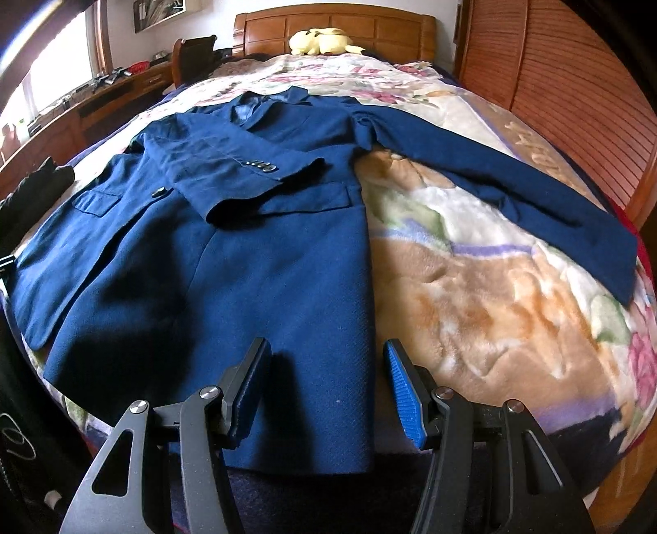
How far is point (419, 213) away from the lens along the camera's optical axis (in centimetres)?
21.7

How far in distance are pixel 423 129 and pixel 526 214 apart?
0.529 ft

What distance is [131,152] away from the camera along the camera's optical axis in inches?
12.51

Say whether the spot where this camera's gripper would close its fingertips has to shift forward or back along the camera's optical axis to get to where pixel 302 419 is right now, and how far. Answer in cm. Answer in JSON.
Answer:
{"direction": "back", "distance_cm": 3.5}

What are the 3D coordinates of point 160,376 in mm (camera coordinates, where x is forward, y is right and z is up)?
(111, -93, -54)

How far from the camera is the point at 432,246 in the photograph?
183mm

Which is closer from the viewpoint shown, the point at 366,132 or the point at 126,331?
the point at 126,331

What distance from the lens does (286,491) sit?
0.259ft

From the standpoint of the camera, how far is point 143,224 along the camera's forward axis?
0.16m

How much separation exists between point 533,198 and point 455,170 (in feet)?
0.31

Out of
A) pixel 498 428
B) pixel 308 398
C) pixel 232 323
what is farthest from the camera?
pixel 232 323

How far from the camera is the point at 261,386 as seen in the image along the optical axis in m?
0.10

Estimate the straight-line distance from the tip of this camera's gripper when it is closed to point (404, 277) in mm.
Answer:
64

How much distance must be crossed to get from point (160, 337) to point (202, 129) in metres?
0.38

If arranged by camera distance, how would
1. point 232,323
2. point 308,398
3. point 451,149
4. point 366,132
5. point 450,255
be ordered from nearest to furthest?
point 308,398 < point 232,323 < point 450,255 < point 451,149 < point 366,132

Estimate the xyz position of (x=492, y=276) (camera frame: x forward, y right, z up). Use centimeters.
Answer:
(16.6, 12.5, 0.3)

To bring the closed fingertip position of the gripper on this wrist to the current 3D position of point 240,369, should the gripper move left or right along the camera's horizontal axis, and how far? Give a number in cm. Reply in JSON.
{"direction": "left", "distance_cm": 3.4}

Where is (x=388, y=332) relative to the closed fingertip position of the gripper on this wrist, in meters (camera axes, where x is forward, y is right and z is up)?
(0.000, 0.030, 0.009)

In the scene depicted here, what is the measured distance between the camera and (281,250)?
165 millimetres

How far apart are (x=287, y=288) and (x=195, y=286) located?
0.208 feet

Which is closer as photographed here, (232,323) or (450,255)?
(232,323)

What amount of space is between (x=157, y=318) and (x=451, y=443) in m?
0.16

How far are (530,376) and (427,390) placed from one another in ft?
0.29

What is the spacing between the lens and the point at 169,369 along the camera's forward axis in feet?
0.38

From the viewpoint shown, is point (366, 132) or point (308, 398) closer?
point (308, 398)

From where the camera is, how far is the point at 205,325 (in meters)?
0.13

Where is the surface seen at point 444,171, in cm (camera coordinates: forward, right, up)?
(25.5, 13.3, 12.5)
